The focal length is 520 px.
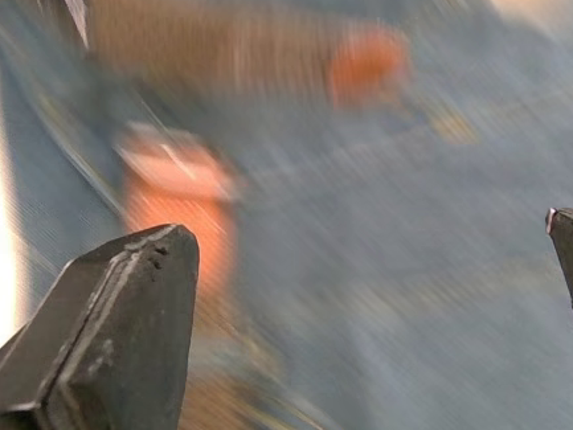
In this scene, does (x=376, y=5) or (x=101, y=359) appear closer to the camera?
(x=101, y=359)

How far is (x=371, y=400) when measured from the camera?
162 mm

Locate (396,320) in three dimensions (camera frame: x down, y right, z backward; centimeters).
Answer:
(3.7, 3.9, -18.1)

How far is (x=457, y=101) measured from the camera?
0.827ft

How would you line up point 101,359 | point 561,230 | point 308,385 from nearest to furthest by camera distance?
point 101,359
point 561,230
point 308,385

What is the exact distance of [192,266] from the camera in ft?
0.344

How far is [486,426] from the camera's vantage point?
0.546 ft

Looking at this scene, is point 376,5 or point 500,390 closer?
point 500,390

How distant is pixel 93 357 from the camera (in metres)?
0.062

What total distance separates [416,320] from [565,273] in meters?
0.094

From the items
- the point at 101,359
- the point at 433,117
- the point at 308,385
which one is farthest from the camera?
the point at 433,117

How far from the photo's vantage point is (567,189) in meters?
0.238

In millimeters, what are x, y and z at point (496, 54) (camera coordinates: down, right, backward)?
(-92, 120, -284)

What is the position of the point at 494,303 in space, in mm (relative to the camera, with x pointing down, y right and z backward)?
(34, 80, -194)

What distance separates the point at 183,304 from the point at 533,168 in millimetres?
203

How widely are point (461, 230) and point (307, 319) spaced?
0.078 m

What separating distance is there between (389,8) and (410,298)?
0.582 feet

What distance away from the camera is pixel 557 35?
31.5cm

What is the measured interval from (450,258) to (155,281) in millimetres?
146

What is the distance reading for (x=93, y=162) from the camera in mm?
195

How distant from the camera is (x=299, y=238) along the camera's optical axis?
191mm

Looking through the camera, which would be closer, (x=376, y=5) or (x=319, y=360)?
(x=319, y=360)

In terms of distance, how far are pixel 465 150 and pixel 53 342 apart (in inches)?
8.23
